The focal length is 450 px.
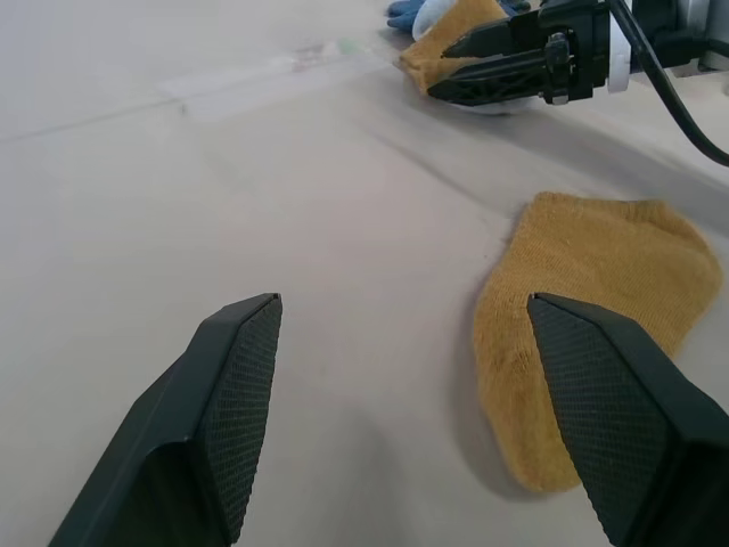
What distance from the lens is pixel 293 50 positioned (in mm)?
340

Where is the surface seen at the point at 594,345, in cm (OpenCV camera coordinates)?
(3.9, 1.2, 7.7)

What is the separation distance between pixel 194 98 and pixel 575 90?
0.226 m

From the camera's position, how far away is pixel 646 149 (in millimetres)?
301

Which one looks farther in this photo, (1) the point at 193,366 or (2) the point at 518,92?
(2) the point at 518,92

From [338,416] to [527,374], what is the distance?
0.201ft

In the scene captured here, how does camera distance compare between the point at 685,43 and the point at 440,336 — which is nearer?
the point at 440,336

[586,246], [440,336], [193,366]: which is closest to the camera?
[193,366]

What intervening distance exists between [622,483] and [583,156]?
25.8 cm

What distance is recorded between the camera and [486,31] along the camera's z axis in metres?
0.287

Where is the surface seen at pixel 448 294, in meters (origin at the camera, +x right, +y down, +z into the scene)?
(0.033, 0.007, 0.181)

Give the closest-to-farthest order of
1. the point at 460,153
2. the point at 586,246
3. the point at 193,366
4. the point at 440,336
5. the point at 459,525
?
the point at 193,366 < the point at 459,525 < the point at 440,336 < the point at 586,246 < the point at 460,153

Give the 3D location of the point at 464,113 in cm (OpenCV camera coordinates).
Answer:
(6.6, -11.0, 30.2)

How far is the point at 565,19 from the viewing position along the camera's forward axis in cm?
24.3

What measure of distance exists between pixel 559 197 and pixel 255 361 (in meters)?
0.196

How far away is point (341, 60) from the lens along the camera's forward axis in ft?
1.108

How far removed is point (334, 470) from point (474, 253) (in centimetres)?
11.6

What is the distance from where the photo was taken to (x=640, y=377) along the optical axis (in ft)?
0.215

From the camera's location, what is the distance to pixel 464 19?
314 millimetres

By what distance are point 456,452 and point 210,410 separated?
9.2cm

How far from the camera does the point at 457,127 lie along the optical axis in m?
0.285

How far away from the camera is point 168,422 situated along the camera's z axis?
0.060 metres

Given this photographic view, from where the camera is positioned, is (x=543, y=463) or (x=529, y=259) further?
(x=529, y=259)
